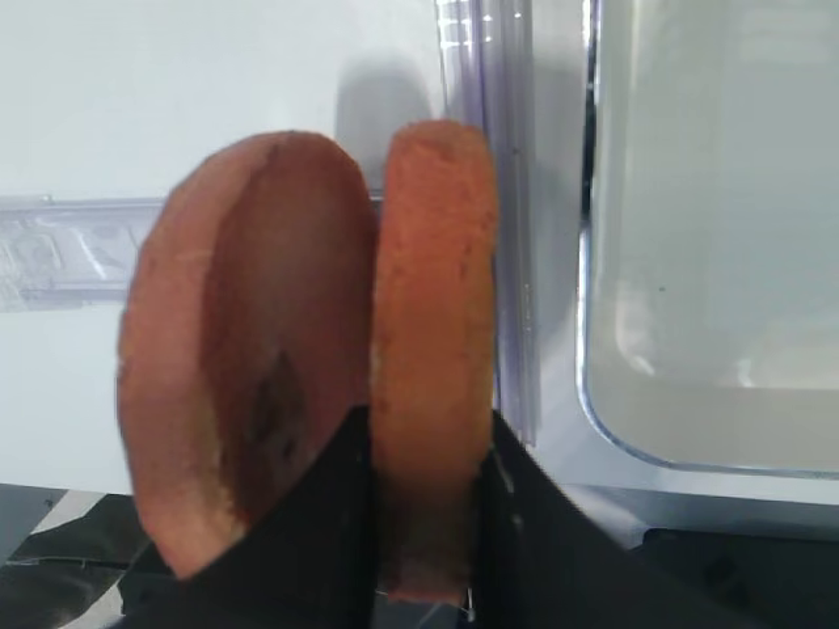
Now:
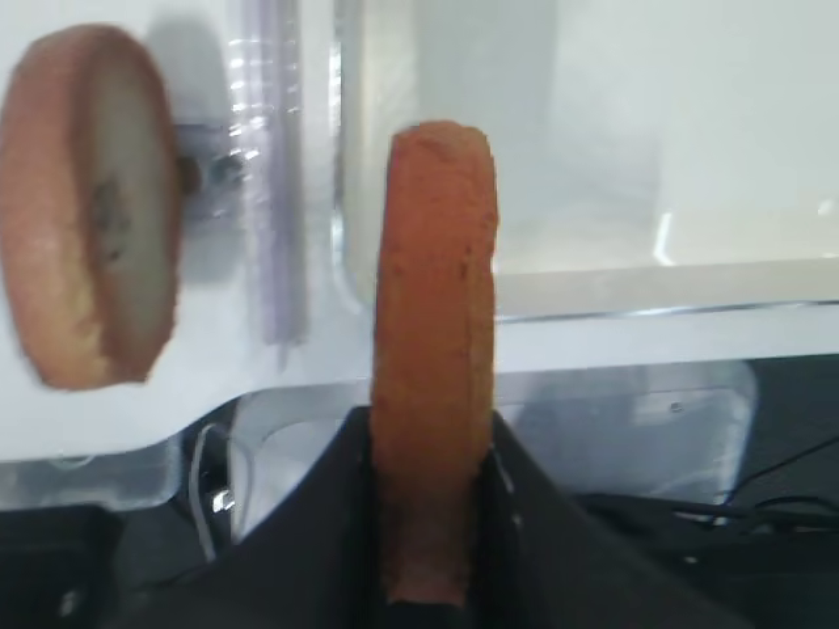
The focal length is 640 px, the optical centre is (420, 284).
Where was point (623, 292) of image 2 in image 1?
out of view
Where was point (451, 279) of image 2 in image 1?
moved
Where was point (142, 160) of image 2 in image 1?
[324, 290]
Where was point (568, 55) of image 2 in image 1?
out of view
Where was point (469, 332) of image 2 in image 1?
moved
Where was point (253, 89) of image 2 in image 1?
hidden
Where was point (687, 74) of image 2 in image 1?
out of view
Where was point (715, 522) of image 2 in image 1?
out of view
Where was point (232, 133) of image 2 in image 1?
hidden
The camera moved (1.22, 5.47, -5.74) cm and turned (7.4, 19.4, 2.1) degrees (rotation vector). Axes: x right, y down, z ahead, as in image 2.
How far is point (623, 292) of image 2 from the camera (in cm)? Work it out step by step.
Same point in image 1: out of view, so can't triangulate
Depth ≈ 26.1 cm
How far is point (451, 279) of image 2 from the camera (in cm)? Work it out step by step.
Same point in image 1: it moved, so can't triangulate
Depth ≈ 9.1 cm
